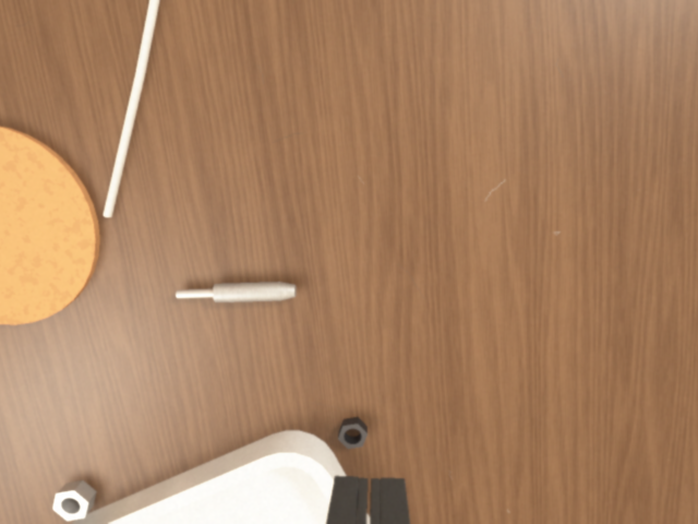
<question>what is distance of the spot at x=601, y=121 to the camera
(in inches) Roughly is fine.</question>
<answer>8</answer>
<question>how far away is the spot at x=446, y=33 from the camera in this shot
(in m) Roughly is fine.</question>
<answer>0.21</answer>
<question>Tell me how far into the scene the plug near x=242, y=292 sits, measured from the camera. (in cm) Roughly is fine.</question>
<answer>23</answer>
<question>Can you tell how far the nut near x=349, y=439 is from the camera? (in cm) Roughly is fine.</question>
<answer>25</answer>
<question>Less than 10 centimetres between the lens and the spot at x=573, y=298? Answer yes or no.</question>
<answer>No</answer>
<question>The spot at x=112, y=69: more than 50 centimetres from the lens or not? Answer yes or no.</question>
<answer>No</answer>
